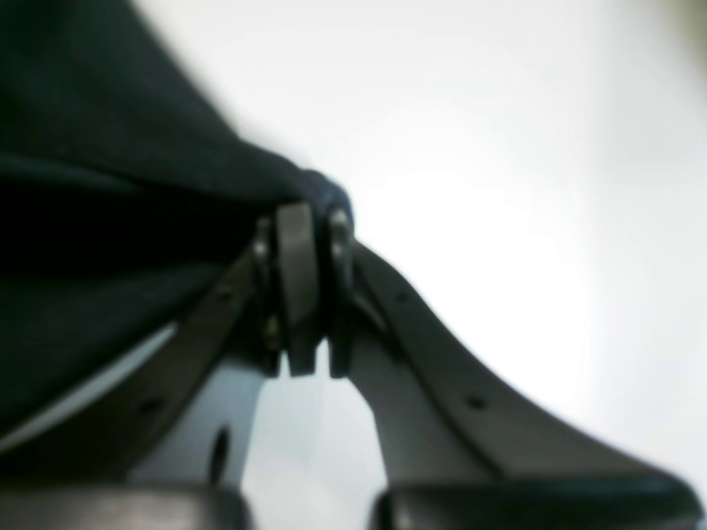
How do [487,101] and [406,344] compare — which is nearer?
[406,344]

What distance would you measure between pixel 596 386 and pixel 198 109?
284 millimetres

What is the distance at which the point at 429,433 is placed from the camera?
0.062m

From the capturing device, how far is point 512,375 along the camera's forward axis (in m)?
0.244

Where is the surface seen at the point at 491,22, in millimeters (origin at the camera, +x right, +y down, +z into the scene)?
(101, -180, 308)

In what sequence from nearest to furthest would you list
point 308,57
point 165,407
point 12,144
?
point 165,407, point 12,144, point 308,57

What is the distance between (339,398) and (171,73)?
0.193 metres

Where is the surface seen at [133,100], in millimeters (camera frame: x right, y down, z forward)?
(-112, -84, 195)

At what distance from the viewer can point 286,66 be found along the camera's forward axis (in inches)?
9.55

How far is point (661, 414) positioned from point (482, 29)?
28.6 cm

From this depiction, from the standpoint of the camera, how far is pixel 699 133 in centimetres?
35.7

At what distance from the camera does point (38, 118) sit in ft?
0.584

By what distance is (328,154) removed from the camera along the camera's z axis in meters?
0.238

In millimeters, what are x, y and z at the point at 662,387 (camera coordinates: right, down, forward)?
(198, 79, 278)

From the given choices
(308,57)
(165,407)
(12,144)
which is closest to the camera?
(165,407)

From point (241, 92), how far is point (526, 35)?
0.744ft

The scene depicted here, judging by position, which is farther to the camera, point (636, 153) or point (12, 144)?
point (636, 153)

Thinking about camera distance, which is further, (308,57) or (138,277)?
(308,57)

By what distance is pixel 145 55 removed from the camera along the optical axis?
0.670 ft

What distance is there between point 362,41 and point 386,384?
0.251 m

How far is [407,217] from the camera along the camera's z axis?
24.6 centimetres

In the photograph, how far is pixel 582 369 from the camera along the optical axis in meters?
0.261

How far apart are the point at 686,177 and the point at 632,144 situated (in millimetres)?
54
